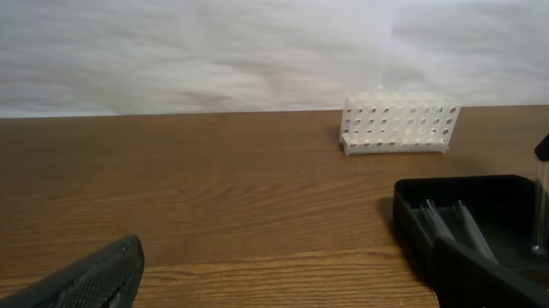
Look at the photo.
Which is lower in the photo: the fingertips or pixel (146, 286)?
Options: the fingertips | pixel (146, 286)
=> pixel (146, 286)
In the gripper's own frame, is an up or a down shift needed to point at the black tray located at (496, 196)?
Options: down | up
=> down
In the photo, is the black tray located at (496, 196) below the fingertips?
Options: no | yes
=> no
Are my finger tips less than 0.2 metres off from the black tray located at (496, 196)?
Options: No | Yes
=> No
